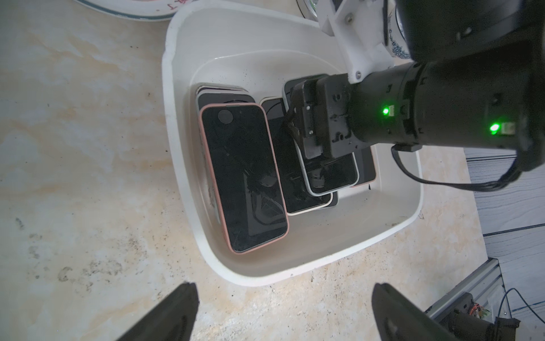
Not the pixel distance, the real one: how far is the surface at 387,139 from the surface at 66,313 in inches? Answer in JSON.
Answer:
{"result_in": 12.3}
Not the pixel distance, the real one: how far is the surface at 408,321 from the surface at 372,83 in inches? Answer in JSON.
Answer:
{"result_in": 5.4}
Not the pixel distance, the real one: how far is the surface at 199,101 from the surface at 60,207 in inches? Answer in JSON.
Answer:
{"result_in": 6.4}
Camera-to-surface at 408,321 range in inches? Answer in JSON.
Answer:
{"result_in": 2.6}
